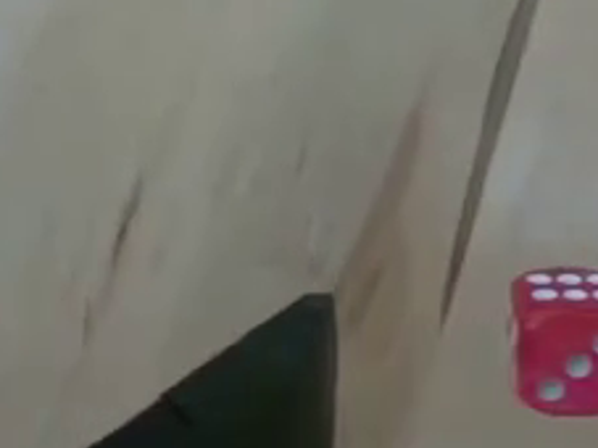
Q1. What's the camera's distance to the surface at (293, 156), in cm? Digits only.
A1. 14.5

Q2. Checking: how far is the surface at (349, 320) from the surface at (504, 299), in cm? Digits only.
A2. 2.6

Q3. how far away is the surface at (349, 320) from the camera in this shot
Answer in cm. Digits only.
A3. 14.5

